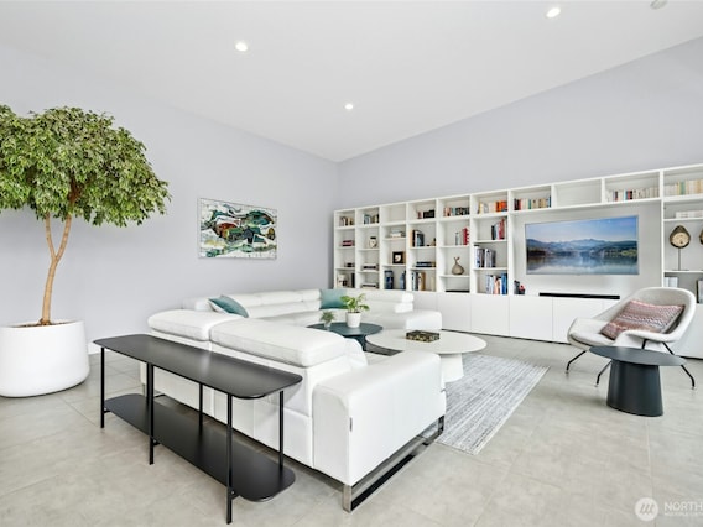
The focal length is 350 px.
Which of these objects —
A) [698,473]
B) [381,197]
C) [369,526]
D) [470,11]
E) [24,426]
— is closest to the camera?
[369,526]

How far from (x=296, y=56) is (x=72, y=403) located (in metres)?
3.86

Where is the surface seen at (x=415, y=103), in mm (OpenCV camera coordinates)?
(910, -2290, 5027)

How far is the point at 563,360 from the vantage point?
3754 millimetres

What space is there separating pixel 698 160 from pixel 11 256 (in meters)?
7.44

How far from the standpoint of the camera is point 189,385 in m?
2.31

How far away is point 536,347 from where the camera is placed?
435 cm

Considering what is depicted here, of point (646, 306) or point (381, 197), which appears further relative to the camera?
point (381, 197)

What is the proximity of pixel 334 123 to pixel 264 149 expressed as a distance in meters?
1.32

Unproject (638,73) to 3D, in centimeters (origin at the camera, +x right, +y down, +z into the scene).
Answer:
(345, -229, 423)

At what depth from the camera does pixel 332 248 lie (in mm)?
7279

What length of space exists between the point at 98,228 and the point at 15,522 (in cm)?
347

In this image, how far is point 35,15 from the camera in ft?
10.5

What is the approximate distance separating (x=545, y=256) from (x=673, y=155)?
1.75 meters

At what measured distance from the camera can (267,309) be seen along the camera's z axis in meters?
4.66

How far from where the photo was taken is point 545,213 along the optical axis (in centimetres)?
489

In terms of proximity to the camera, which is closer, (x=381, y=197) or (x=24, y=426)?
(x=24, y=426)

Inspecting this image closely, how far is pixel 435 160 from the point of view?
6.01 metres

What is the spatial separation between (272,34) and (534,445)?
4086mm

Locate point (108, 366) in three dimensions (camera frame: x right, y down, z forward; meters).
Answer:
(-2.50, 1.06, 3.63)

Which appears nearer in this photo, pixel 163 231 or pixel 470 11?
pixel 470 11

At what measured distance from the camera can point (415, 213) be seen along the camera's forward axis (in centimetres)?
611

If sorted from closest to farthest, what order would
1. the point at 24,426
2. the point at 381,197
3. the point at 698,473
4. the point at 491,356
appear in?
the point at 698,473 → the point at 24,426 → the point at 491,356 → the point at 381,197
